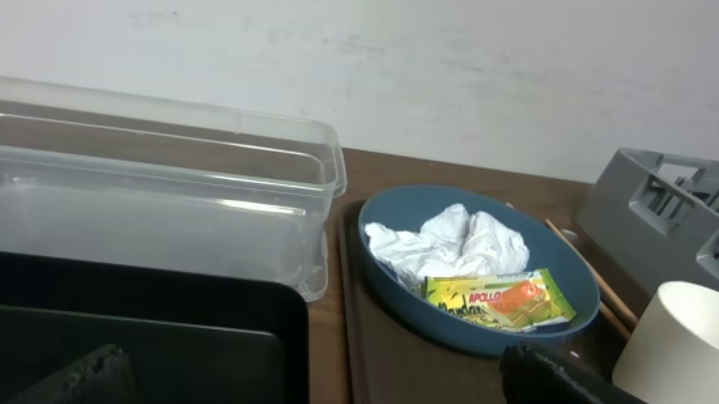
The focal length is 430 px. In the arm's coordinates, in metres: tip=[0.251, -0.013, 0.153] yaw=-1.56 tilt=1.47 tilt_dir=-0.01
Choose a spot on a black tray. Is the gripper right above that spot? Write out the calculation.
Black tray: at (4, 314)
Going straight down, the gripper lands: below the picture
Error right in the picture ≈ -0.181 m
Error up in the picture ≈ 0.143 m
Picture right, in the arm's axes = (cos(yaw), sin(yaw)) = (cos(-1.56), sin(-1.56)) = (0.011, -1.000)
Picture up, in the arm's axes = (-sin(yaw), cos(yaw)) = (1.000, 0.011)
Move = error right × picture right + error up × picture up = -0.181 × (0.011, -1.000) + 0.143 × (1.000, 0.011) = (0.141, 0.183) m
Target = tip + move = (0.251, -0.013) + (0.141, 0.183) = (0.392, 0.170) m
Distance to move = √(0.141² + 0.183²) = 0.231 m
Lined up (within 0.02 m)? 0.231 ≥ 0.02, so no
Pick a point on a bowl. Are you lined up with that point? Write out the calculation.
Bowl: at (403, 207)
Going straight down, the gripper lands: below the picture
Error right in the picture ≈ 0.116 m
Error up in the picture ≈ 0.310 m
Picture right, in the arm's axes = (cos(yaw), sin(yaw)) = (cos(-1.56), sin(-1.56)) = (0.011, -1.000)
Picture up, in the arm's axes = (-sin(yaw), cos(yaw)) = (1.000, 0.011)
Move = error right × picture right + error up × picture up = 0.116 × (0.011, -1.000) + 0.310 × (1.000, 0.011) = (0.311, -0.113) m
Target = tip + move = (0.251, -0.013) + (0.311, -0.113) = (0.562, -0.126) m
Distance to move = √(0.311² + (-0.113)²) = 0.331 m
Lined up (within 0.02 m)? 0.331 ≥ 0.02, so no
